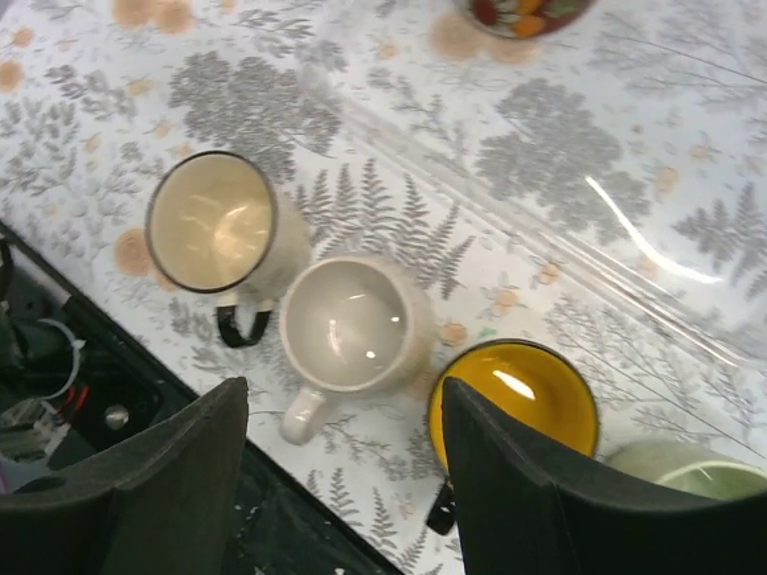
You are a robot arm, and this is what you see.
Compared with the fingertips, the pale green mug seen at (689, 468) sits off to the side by 167mm to the right.
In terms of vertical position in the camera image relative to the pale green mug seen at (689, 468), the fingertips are further up.
